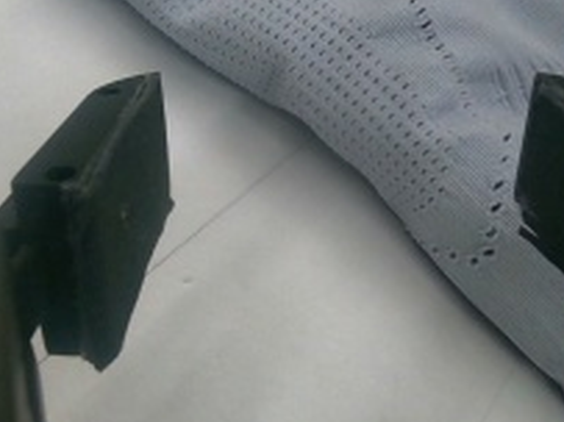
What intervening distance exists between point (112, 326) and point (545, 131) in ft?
0.258

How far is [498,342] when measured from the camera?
18.1cm

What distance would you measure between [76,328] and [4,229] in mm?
16

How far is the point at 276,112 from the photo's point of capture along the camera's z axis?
0.195m

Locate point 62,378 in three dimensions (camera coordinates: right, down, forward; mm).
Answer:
(-50, 38, 142)

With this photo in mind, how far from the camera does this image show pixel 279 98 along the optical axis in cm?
17.8

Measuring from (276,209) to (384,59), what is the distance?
53 mm

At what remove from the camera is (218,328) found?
15.8 cm

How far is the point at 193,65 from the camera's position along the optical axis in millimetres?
194

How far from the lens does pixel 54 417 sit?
13.8 centimetres

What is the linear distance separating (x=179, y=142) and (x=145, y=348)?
2.41 inches

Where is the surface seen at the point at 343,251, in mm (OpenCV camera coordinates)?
(18, 12, 179)

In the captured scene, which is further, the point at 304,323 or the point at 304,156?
the point at 304,156

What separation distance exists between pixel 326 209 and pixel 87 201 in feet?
0.375

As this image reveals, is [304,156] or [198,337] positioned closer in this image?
[198,337]

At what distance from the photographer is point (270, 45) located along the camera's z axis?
0.172 m

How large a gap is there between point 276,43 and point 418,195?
60mm

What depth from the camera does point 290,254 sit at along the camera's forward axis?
17.4 cm

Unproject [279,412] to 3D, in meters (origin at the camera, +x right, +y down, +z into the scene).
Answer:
(0.000, 0.050, 0.153)

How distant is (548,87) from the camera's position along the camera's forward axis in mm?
104

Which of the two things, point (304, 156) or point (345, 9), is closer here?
point (345, 9)
